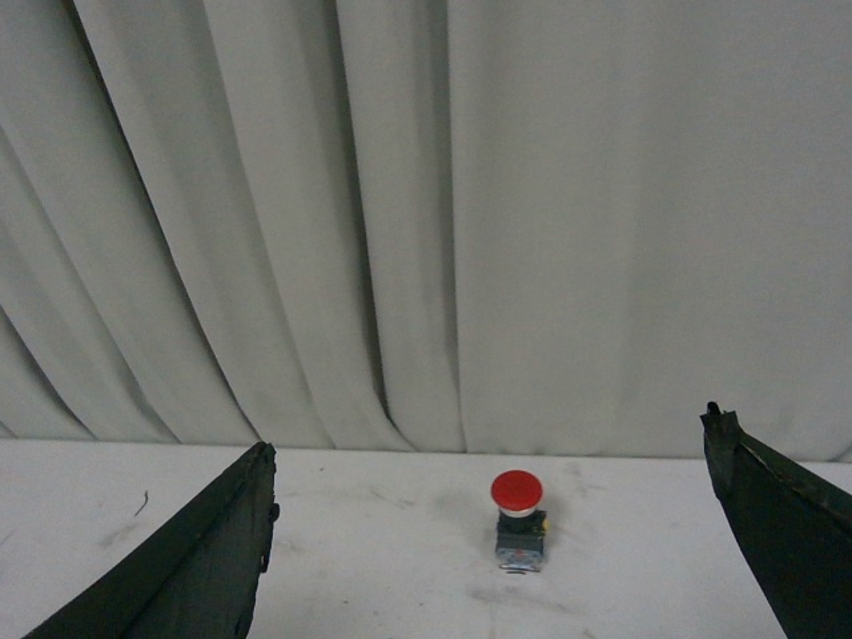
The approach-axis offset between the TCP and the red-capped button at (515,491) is 7.9 in.
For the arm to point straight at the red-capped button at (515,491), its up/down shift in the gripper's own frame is 9.1 in down.
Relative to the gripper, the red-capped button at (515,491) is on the right.
